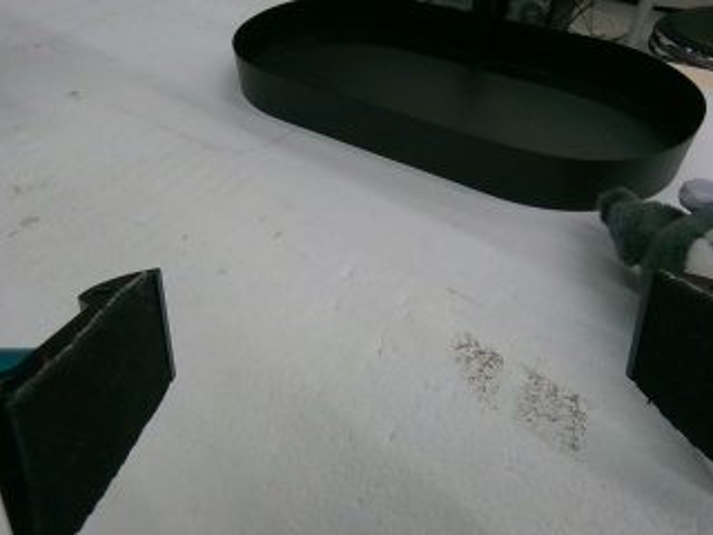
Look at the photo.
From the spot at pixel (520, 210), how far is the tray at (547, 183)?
1.8 cm
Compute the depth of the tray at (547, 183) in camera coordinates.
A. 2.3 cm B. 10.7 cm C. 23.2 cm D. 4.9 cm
C
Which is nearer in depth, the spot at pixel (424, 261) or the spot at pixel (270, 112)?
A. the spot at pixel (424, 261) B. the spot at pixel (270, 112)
A
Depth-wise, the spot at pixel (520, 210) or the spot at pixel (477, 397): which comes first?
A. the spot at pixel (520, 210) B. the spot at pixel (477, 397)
B
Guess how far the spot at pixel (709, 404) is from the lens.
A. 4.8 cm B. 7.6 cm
B
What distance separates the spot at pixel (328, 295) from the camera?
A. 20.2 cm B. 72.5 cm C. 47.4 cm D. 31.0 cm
A
